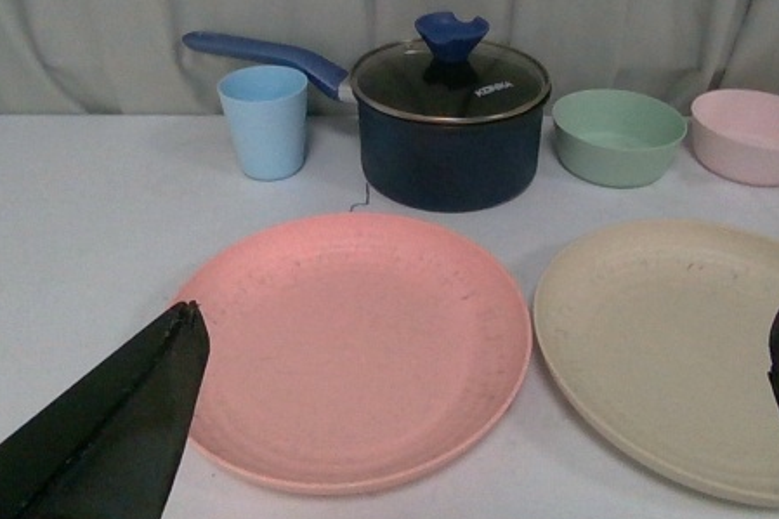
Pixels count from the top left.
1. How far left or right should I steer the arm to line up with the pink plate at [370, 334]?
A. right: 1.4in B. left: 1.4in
B
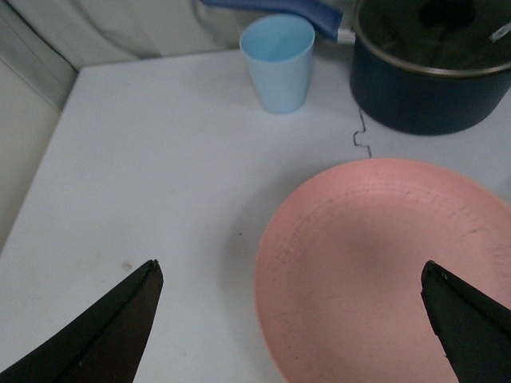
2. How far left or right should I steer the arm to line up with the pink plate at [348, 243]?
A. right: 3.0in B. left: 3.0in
A
